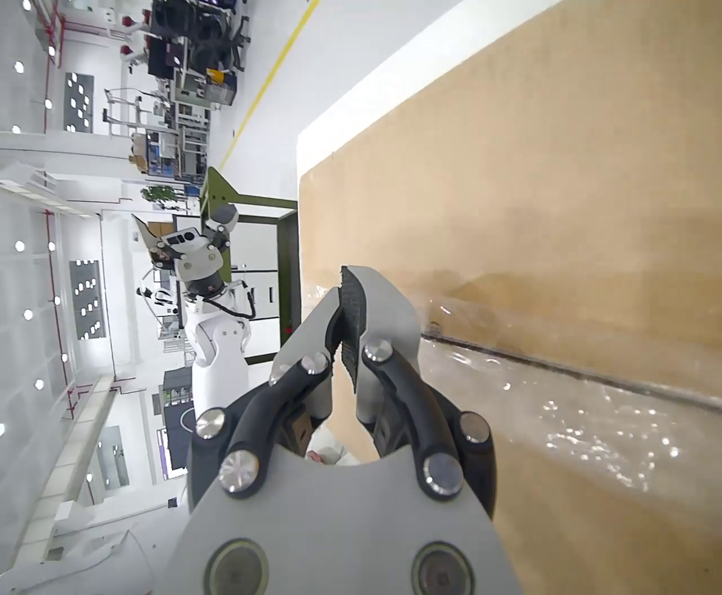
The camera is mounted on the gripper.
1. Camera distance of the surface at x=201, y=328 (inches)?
approximately 17.3 inches
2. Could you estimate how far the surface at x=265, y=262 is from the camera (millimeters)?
approximately 1788 millimeters
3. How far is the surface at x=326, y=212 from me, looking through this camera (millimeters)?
approximately 206 millimeters
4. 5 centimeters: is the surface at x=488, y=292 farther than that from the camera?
yes
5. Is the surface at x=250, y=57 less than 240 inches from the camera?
yes
